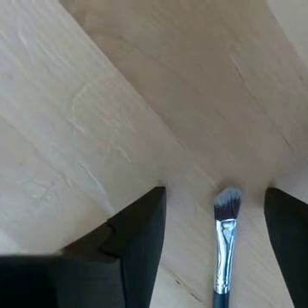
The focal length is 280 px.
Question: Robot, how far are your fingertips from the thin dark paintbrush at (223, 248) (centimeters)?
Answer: 2.4cm.

